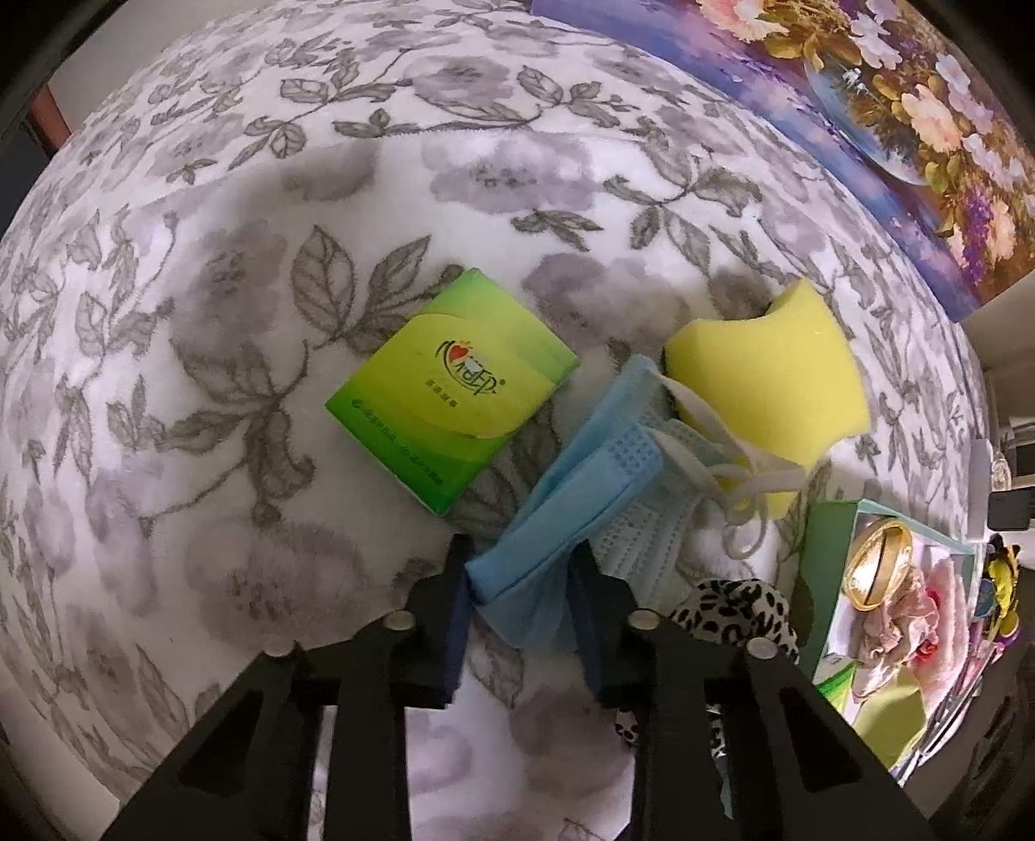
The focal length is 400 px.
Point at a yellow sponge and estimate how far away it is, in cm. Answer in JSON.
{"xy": [777, 375], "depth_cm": 11.8}
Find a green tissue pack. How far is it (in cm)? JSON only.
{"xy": [472, 366], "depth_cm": 10.9}
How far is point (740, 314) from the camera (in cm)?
15.8
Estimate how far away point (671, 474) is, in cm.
12.4
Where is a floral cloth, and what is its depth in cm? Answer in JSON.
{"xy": [257, 208], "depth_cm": 12.4}
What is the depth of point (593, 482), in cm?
10.4
